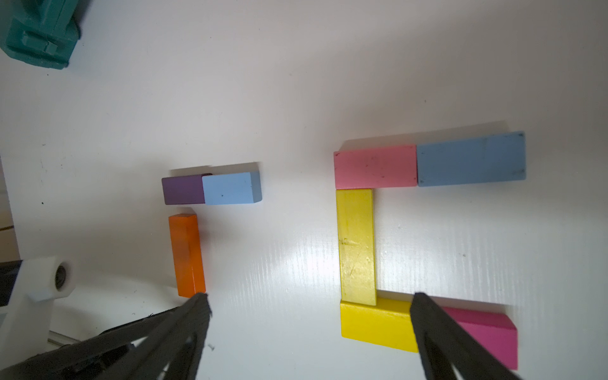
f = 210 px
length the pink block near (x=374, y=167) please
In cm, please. 5.9 centimetres
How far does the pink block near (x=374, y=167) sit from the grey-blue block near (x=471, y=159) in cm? 6.1 centimetres
